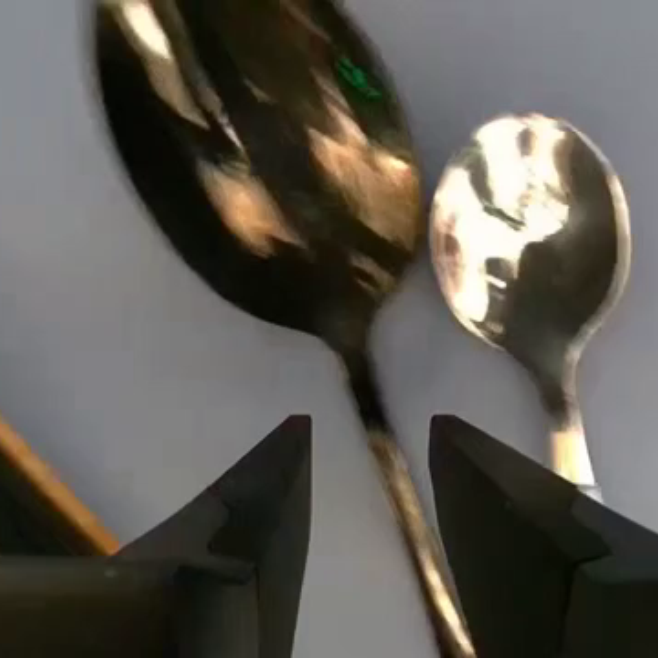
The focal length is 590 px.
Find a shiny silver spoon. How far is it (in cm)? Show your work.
Location: (527, 231)
Endpoints: (440, 283), (608, 310)
Size in the image = sqrt((608 - 440)^2 + (310 - 283)^2) = 170 px
Actual size: about 2.8 cm
Depth = focal length * actual size / size in the image = 590 * 2.8 / 170 = 9.7 cm
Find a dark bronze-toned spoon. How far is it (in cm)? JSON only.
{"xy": [271, 165], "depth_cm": 8.8}
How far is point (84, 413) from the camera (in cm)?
12.3
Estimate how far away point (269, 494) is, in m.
0.073
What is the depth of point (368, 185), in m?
0.089
